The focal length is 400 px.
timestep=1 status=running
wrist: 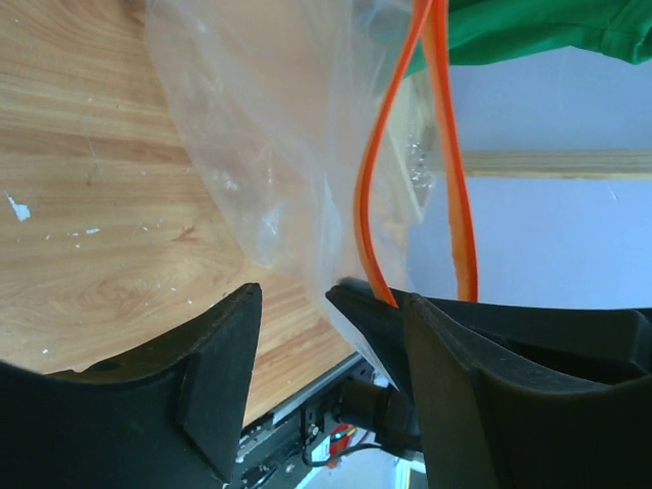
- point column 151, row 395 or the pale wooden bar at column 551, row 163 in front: point column 151, row 395
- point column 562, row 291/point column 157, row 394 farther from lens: point column 562, row 291
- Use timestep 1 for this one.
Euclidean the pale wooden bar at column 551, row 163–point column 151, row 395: 66.7 cm
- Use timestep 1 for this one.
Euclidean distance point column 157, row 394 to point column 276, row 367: 39.8 cm
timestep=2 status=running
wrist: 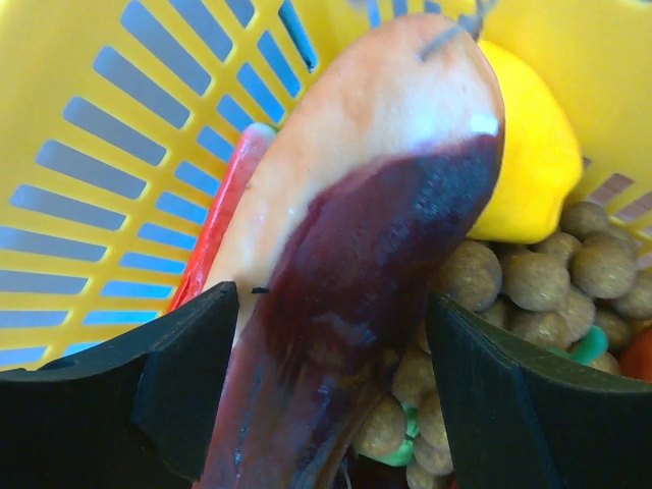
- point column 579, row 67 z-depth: 12.8 cm
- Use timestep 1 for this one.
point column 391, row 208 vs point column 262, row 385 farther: point column 391, row 208
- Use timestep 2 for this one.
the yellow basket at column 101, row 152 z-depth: 13.3 cm
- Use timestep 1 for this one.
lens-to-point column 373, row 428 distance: 52.8 cm
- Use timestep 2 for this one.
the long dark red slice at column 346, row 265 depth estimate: 12.8 cm
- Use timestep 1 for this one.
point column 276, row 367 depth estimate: 44.6 cm
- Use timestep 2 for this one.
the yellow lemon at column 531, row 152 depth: 14.6 cm
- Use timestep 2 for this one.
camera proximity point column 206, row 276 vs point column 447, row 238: point column 447, row 238
